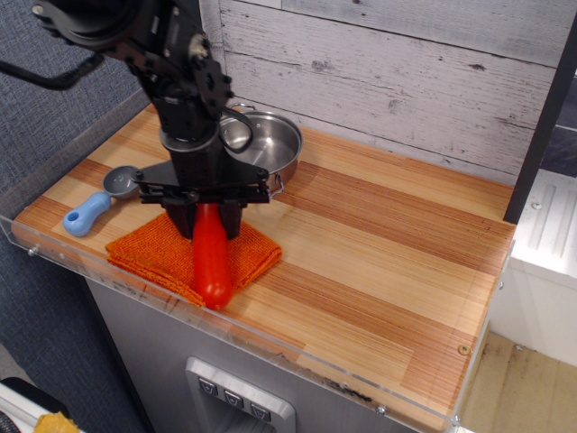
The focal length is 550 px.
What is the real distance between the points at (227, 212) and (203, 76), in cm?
12.0
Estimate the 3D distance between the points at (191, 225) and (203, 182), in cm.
6.3
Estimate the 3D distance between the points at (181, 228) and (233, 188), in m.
0.058
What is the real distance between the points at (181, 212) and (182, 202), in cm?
0.8
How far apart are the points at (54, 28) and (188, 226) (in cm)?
20.3
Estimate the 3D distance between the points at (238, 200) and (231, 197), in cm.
0.7
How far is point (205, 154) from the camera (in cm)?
37.8
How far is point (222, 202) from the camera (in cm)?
41.5
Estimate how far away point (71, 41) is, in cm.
28.6
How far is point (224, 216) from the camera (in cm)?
42.2
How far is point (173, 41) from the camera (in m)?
0.295
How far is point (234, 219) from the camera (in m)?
0.424
